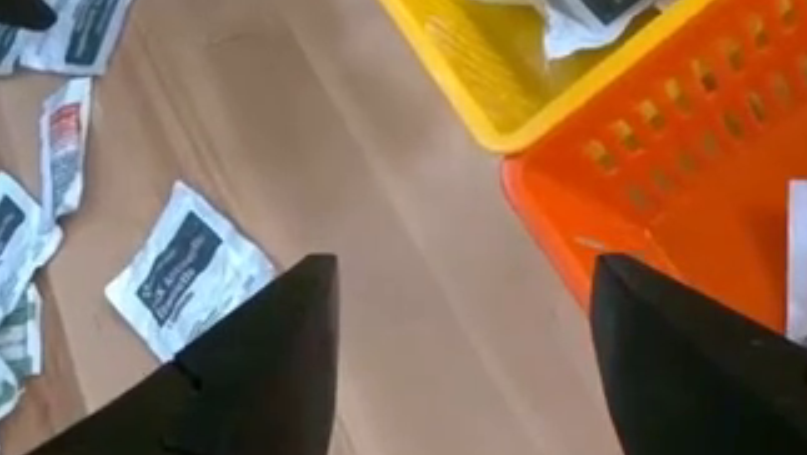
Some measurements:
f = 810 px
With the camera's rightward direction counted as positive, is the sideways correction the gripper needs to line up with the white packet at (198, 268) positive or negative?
negative

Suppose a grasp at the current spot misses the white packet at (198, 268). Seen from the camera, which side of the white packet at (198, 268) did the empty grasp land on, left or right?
right

